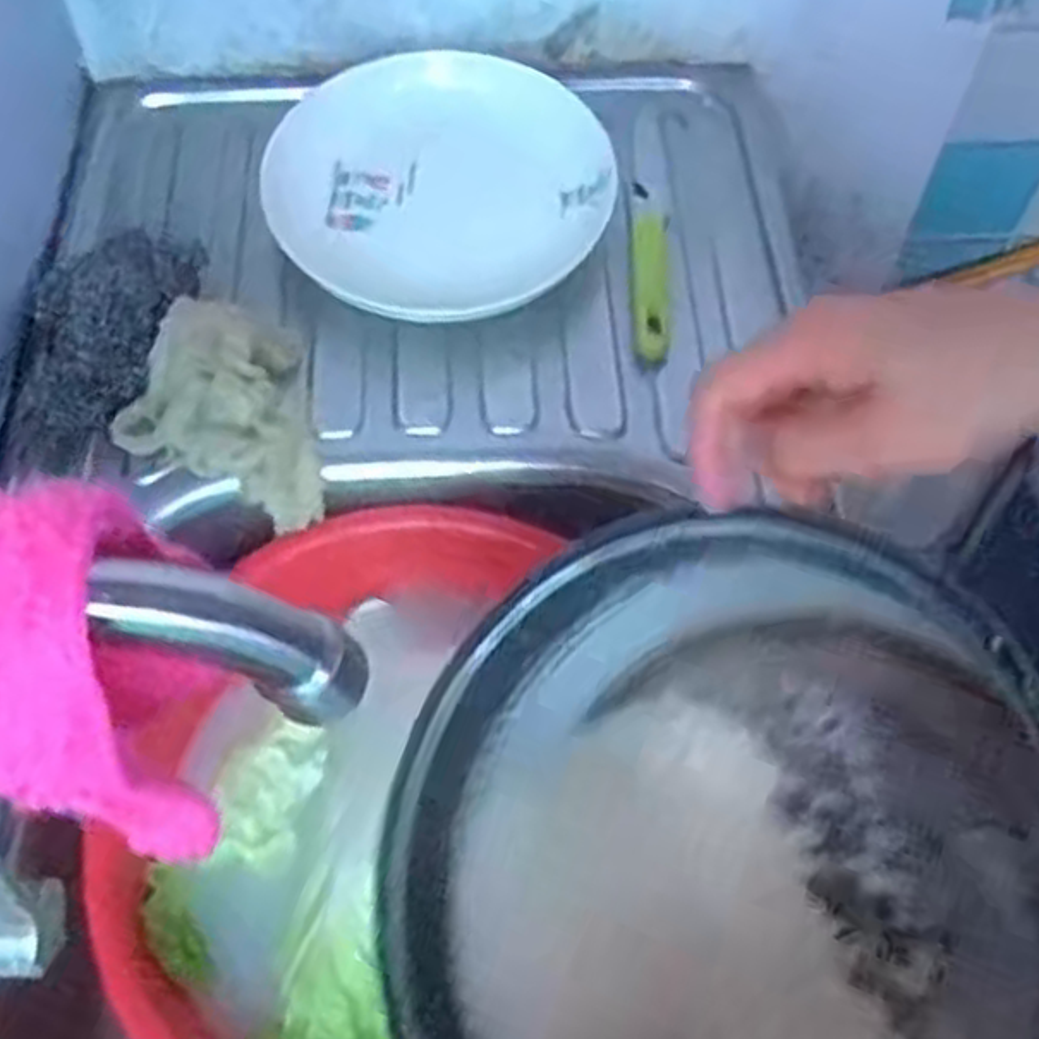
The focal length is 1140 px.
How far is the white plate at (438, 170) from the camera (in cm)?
65.8
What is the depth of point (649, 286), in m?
0.638
